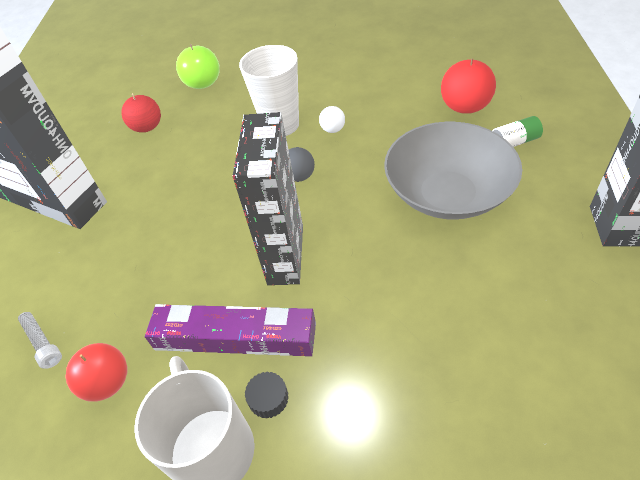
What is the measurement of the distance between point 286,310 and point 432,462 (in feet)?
0.688

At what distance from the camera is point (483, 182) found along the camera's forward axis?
691mm

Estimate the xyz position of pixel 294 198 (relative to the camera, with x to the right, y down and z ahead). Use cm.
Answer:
(-3.0, -4.9, 61.0)

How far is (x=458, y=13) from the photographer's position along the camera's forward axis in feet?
3.225

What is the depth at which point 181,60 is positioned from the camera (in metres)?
0.863

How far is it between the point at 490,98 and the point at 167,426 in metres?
0.615

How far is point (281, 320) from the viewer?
1.826ft

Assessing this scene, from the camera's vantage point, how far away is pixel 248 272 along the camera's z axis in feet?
2.110

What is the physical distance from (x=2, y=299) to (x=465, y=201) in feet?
1.997

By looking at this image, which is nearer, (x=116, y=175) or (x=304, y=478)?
(x=304, y=478)

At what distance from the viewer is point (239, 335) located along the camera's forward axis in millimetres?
550

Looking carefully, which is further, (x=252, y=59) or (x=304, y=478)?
(x=252, y=59)

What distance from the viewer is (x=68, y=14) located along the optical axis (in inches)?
45.11

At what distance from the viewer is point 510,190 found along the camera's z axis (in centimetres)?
63.1

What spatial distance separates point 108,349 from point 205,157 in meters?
0.352

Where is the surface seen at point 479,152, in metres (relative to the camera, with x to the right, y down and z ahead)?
(0.218, -0.119, 0.703)

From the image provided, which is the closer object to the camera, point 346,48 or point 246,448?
point 246,448
